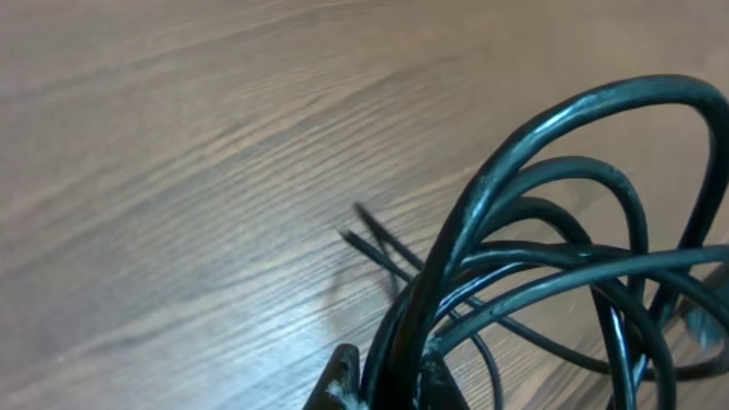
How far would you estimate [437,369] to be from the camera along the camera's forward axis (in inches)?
3.21

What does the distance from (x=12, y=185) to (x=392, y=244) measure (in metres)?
0.267

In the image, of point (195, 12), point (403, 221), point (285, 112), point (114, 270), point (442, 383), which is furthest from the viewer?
point (195, 12)

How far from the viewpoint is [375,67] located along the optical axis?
0.459m

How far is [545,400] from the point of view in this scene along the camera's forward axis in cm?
33.1

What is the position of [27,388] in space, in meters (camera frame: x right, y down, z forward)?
(-0.192, 0.105, 0.295)

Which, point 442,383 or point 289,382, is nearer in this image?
point 442,383

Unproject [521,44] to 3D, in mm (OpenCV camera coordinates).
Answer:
(166, -170, 507)

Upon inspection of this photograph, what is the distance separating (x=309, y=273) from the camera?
0.352m

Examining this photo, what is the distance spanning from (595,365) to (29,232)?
1.315 ft

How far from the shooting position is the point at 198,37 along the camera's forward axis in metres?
0.444

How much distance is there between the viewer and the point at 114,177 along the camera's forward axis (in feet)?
1.203

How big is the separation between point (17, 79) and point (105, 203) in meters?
0.135

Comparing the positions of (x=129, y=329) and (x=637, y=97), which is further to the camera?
(x=129, y=329)

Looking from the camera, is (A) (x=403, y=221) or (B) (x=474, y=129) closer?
(A) (x=403, y=221)

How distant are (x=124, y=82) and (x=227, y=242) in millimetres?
168

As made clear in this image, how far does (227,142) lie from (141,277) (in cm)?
12.1

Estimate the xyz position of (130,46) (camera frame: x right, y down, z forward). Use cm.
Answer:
(-19.7, -13.5, 42.7)

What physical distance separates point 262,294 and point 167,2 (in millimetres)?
295

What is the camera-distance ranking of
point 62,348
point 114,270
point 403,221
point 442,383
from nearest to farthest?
point 442,383
point 62,348
point 114,270
point 403,221

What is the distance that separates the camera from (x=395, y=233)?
377 millimetres

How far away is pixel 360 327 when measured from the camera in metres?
0.338

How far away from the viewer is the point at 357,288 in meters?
0.352
